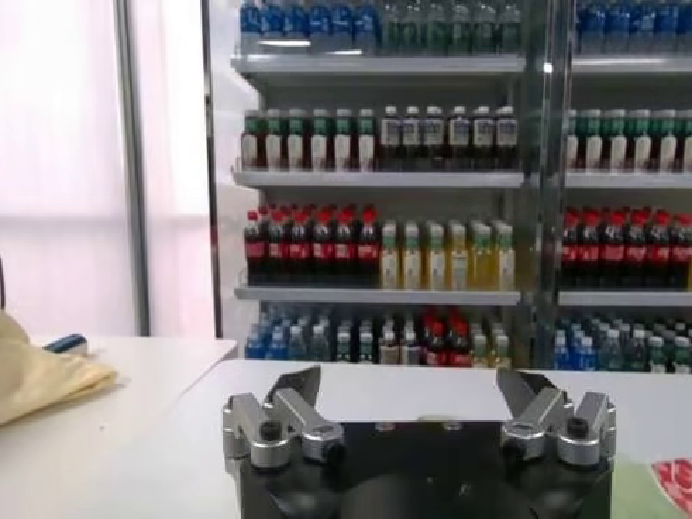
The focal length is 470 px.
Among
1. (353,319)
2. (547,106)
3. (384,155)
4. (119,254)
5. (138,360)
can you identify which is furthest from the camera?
(119,254)

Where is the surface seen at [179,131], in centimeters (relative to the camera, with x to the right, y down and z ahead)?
(-75.2, -57.9, 218.2)

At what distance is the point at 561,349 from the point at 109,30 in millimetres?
2265

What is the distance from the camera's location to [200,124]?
2.160 meters

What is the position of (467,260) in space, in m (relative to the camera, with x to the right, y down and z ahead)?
(0.383, 0.003, 1.440)

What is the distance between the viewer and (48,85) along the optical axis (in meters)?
2.198

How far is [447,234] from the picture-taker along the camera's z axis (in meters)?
1.474

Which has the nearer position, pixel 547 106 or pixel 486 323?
pixel 547 106

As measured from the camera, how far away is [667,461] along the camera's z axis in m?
0.411

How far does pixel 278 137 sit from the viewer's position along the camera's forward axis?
1475 mm

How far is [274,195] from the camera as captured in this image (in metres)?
1.812

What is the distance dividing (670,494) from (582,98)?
1.529m

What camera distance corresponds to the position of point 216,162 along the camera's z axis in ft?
4.638

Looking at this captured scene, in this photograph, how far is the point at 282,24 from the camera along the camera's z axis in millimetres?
1455

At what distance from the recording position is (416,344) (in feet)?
4.836

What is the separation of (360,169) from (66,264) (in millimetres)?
1636

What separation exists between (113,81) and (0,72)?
50.9cm

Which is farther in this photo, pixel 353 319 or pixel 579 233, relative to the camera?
pixel 353 319

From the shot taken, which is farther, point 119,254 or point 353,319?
point 119,254

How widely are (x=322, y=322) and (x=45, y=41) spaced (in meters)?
1.811

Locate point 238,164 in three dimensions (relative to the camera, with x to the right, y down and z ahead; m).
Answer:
(-0.342, -0.305, 1.532)

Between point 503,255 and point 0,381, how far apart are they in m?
1.246

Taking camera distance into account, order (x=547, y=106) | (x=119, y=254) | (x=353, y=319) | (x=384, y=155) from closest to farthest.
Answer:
(x=547, y=106) < (x=384, y=155) < (x=353, y=319) < (x=119, y=254)
